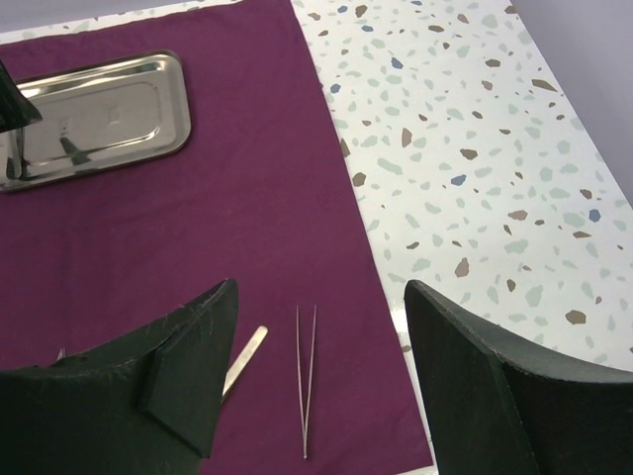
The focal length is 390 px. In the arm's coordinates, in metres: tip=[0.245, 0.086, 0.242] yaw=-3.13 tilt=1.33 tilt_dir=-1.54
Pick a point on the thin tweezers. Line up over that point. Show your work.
Thin tweezers: pixel (305, 443)
Where the gripper would land: (336, 371)
Error right in the image ≈ -0.027 m
Error up in the image ≈ -0.060 m
Image right, in the arm's axes = (cos(yaw), sin(yaw)) = (cos(-3.13), sin(-3.13)) = (-1.000, -0.012)
Image up, in the arm's axes = (-sin(yaw), cos(yaw)) = (0.012, -1.000)
Move = error right × image right + error up × image up = -0.027 × (-1.000, -0.012) + (-0.060) × (0.012, -1.000) = (0.026, 0.060) m
Target = tip + move = (0.245, 0.086) + (0.026, 0.060) = (0.271, 0.146) m
Distance to move = √(0.026² + 0.060²) = 0.065 m
Lined up to begin with (within 0.02 m)? 0.065 ≥ 0.02, so no
